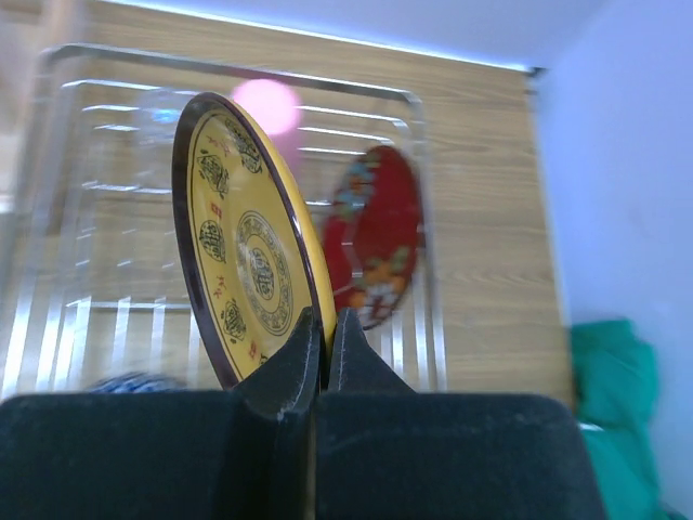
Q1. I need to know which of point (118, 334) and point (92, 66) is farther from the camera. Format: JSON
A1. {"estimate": "point (92, 66)"}

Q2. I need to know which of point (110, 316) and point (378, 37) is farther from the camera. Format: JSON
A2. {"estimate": "point (378, 37)"}

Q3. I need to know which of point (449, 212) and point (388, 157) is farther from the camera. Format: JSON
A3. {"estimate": "point (449, 212)"}

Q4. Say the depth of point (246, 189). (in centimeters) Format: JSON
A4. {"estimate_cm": 18.6}

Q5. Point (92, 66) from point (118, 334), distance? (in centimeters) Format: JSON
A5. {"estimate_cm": 28.2}

